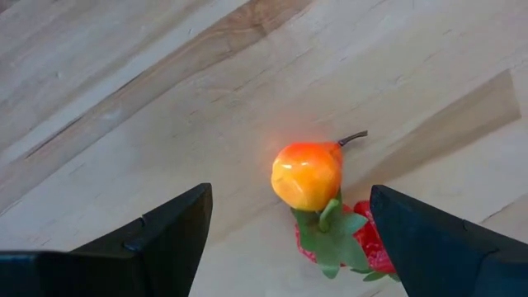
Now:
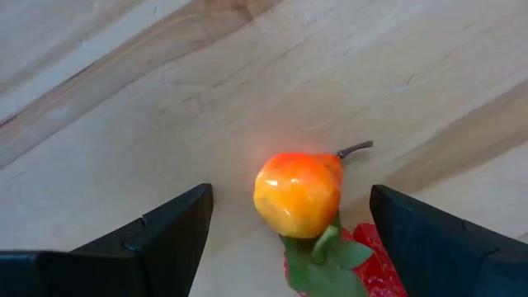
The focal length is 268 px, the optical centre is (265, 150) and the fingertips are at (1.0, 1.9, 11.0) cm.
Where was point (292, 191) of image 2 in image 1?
[303, 173]
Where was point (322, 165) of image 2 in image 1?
[327, 152]
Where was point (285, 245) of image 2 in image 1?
[296, 216]
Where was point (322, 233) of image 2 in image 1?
[327, 205]
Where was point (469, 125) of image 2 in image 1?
[449, 116]
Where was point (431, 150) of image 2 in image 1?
[418, 137]
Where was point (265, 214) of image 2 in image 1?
[280, 192]
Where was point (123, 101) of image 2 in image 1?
[163, 103]
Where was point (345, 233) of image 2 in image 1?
[345, 207]
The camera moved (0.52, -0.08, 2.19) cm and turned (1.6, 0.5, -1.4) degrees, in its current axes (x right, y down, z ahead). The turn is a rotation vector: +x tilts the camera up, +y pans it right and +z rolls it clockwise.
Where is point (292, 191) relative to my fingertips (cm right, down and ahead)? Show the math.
Match in image 1: (303, 173)
Lens distortion: small
Without the rotation = (303, 173) rotated by (-1.6, -0.5, 1.4) degrees = (300, 181)
Parallax in y = 181 - 191 = -10 px
Pixels from centre = 181 - 150 = 31 px
Depth = (focal length * move down - pixels from centre * move ahead) / parallax = (268 * (-0.08) - 31 * 2.19) / (-10) = (-21.44 - 67.89) / (-10) = -89.33 / (-10) = 8.9 cm
Right of the camera = (x - centre x) * depth / focal length = (292 - 265) * 8.9 / 268 = 0.9 cm
Down from the camera = (y - centre y) * depth / focal length = (191 - 150) * 8.9 / 268 = 1.4 cm
From the fingertips = (right, down, depth) - fingertips = (0.9, 1.4, 8.9) - (1.0, 1.9, 11.0) = (-0.1, -0.5, -2.1) cm
Between the fingers? maybe
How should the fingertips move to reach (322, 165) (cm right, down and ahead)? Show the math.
Match in image 1: (327, 152)
Lens distortion: small
Without the rotation = (327, 152) rotated by (-1.6, -0.5, 1.4) degrees = (324, 161)
Parallax in y = 161 - 165 = -4 px, too small to triangulate
Depth by eye ~ 9.3 cm
Right of the camera = (x - centre x) * depth / focal length = (322 - 265) * 9.3 / 268 = 2.0 cm
Down from the camera = (y - centre y) * depth / focal length = (165 - 150) * 9.3 / 268 = 0.5 cm
From the fingertips = (right, down, depth) - fingertips = (2.0, 0.5, 9.3) - (1.0, 1.9, 11.0) = (1.0, -1.4, -1.7) cm
Between the fingers? no
